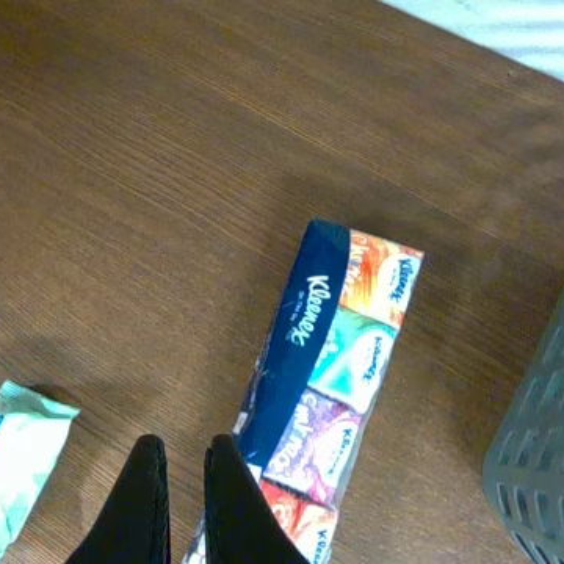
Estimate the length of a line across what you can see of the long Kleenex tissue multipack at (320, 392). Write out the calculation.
Physical span: about 6.8 cm
Opposite edges: (256, 372), (371, 408)
Span in the image = sqrt((371 - 256)^2 + (408 - 372)^2) = 121 px
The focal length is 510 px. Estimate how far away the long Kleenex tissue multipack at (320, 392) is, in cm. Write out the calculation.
Depth = focal length * physical span / span in the image = 510 * 6.8 / 121 = 28.7 cm
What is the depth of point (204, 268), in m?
0.372
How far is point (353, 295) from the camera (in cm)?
30.3
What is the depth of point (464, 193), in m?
0.378
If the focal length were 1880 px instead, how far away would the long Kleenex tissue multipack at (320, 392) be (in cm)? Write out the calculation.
Depth = focal length * physical span / span in the image = 1880 * 6.8 / 121 = 105.7 cm
